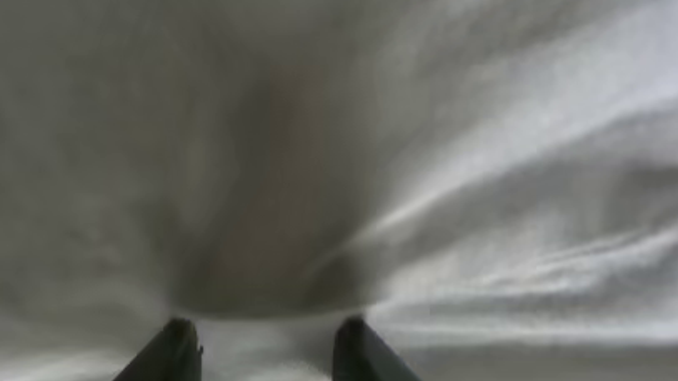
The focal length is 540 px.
The distance from the camera to the surface at 377,288 is 100 mm.
Going straight from the surface at 488,220 to the surface at 608,320 covers 33 mm.
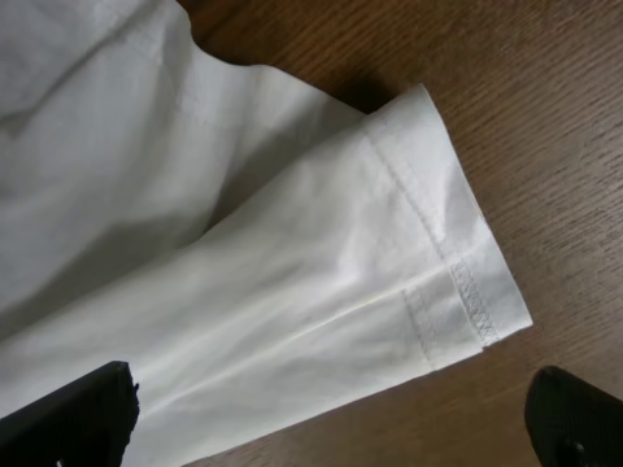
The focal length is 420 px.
The distance from the camera to the surface at 270,263 is 168 mm.
Going straight from the surface at 378,44 to the surface at 40,349 covers 197 mm.
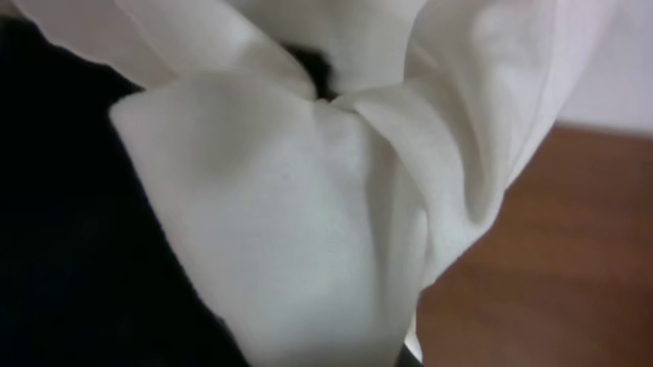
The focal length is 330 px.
The distance from the camera to the surface at 552,150 is 319 mm.
Going straight from the surface at 637,86 to the surface at 549,181 covers 100 mm.
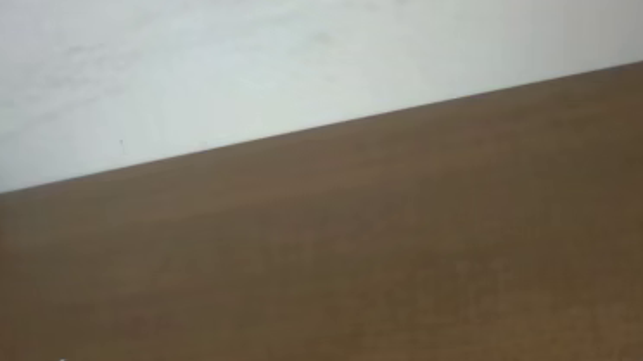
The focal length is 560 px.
The distance from the camera to the surface at 545,194 is 412 mm.
Going straight from the surface at 216,282 to the surface at 280,99 covers 259 mm.
